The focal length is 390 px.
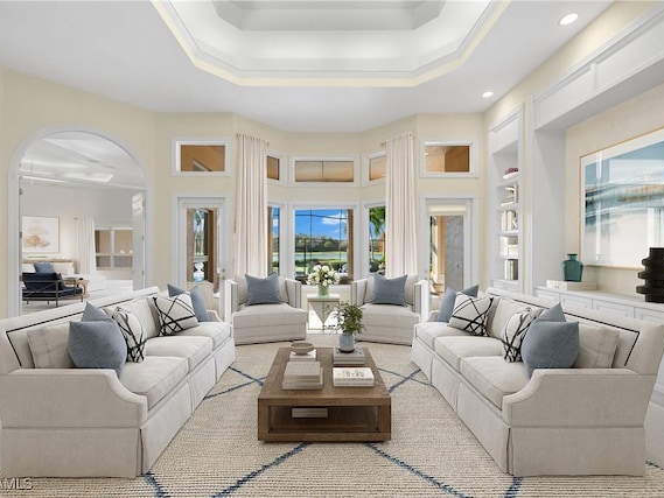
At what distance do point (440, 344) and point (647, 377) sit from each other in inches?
57.6

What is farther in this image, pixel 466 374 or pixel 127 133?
pixel 127 133

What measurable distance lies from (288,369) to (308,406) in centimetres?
27

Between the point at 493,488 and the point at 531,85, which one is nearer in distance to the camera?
the point at 493,488

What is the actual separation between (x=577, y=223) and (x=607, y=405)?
9.66 feet

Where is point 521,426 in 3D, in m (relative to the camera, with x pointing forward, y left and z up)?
(2.11, -1.00, -0.94)

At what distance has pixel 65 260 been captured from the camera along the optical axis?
10.2 m

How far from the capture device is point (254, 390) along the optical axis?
336cm

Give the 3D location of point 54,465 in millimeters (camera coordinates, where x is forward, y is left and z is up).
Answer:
(2064, 1470, -1148)

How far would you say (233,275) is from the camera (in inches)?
236

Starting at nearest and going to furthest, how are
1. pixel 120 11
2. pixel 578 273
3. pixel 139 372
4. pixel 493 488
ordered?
pixel 493 488 → pixel 139 372 → pixel 120 11 → pixel 578 273

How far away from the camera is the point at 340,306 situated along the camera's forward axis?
3267 mm

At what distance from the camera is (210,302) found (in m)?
6.06

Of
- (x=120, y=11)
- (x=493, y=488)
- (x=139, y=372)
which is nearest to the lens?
(x=493, y=488)

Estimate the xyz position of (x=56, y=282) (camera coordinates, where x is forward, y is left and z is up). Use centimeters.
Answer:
(791, 558, -69)

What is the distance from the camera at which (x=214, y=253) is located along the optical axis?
6216 millimetres

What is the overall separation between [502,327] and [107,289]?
33.8ft

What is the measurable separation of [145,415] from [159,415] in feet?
0.61

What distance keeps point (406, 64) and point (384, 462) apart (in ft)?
15.1

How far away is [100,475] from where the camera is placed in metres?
2.07

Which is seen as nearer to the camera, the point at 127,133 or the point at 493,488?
the point at 493,488

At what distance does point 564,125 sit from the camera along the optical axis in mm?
4509

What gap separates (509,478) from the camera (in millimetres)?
2104
